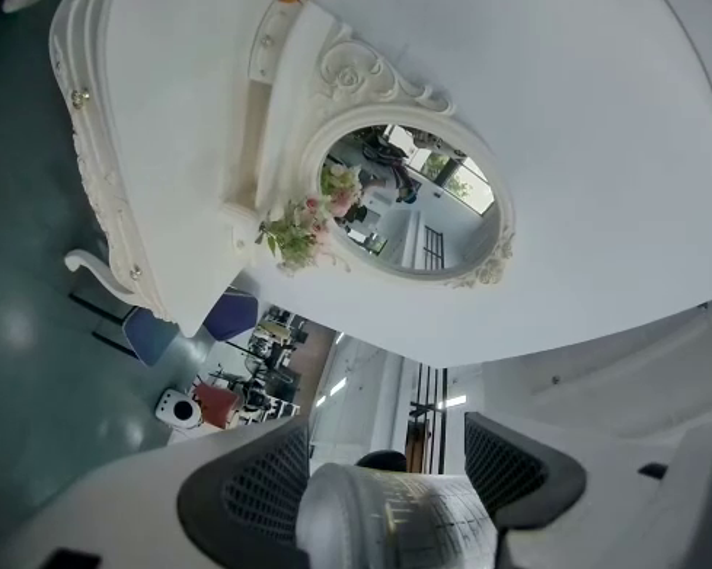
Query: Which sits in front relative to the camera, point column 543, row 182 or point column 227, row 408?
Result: Point column 543, row 182
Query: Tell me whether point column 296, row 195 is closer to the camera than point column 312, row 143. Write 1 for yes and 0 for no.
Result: 0
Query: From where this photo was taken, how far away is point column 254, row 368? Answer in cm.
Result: Around 346.0 centimeters
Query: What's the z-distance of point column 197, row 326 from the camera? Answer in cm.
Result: Around 65.2 centimeters
